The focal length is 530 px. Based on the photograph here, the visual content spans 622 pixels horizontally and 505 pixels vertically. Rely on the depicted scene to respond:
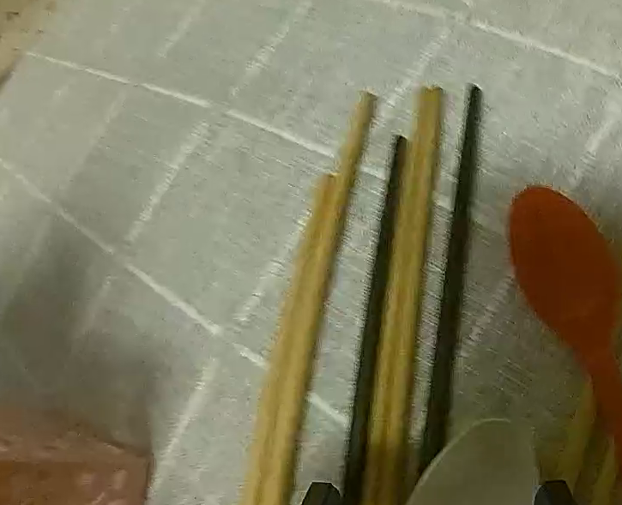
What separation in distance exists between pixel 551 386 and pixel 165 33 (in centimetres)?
25.4

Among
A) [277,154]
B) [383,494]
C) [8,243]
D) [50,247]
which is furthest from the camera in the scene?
[8,243]

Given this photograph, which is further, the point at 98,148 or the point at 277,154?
the point at 98,148

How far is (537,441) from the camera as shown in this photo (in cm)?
12.6

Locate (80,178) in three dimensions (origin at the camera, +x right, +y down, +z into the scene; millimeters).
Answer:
(-118, -41, 250)

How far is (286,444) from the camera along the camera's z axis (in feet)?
0.502

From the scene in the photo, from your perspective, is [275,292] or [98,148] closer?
[275,292]

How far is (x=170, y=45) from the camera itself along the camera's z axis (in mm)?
257

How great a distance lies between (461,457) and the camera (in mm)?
122

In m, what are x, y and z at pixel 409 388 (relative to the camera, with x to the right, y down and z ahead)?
(0.028, 0.039, 0.145)

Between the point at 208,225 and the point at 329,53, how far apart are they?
0.270ft

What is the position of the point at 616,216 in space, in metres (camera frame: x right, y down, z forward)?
(0.088, -0.014, 0.138)

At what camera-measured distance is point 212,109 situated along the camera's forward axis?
22.2 centimetres

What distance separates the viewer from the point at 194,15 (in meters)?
0.259

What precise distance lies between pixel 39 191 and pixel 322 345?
19.8cm

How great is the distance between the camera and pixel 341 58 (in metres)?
0.202

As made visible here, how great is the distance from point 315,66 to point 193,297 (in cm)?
10.1

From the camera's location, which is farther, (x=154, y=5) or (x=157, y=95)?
(x=154, y=5)

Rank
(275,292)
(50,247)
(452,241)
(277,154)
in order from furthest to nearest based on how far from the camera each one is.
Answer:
1. (50,247)
2. (277,154)
3. (275,292)
4. (452,241)

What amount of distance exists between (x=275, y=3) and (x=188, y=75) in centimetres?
5.2

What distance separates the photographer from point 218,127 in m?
0.216

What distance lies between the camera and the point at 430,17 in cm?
19.2

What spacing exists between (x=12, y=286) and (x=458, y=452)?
239mm
